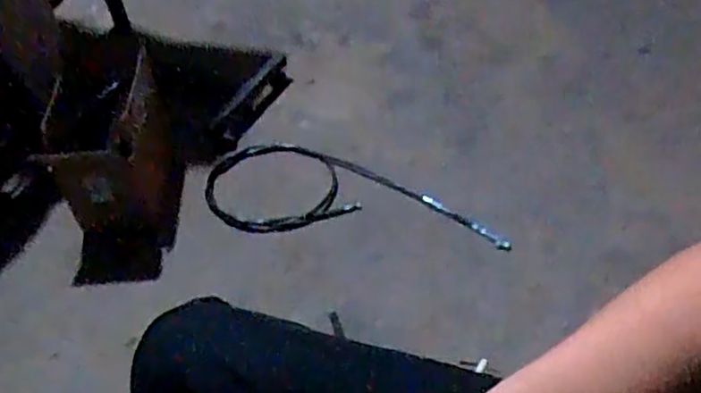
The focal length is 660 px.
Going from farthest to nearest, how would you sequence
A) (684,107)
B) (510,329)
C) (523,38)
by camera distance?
(523,38)
(684,107)
(510,329)

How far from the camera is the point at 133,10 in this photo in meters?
1.875

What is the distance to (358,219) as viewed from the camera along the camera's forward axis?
1.208 meters

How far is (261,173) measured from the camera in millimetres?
1317

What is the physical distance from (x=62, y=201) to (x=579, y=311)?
89.5cm

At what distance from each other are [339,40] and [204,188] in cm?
63.4

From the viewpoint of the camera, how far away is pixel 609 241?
1.119m

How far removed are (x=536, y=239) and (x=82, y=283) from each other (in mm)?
795

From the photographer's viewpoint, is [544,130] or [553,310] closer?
[553,310]

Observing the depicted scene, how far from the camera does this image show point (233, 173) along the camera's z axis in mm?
1302

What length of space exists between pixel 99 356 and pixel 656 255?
3.034 ft

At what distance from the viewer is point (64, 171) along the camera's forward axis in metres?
1.141

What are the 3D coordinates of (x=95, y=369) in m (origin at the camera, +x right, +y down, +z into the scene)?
(-0.401, 0.272, 1.043)

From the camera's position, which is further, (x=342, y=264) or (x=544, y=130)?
(x=544, y=130)

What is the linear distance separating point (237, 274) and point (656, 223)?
0.723m

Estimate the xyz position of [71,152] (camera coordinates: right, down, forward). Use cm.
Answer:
(-47.6, -7.5, 113.4)

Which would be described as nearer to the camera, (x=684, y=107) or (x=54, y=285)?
(x=54, y=285)

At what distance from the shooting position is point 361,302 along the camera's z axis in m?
1.125

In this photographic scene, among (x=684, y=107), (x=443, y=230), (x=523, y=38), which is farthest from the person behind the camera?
(x=523, y=38)

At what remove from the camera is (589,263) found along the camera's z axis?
1.111 meters

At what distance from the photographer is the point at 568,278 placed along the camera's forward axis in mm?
1109

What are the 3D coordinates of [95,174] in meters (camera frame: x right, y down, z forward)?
(-0.445, -0.038, 1.160)

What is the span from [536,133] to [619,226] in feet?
1.210
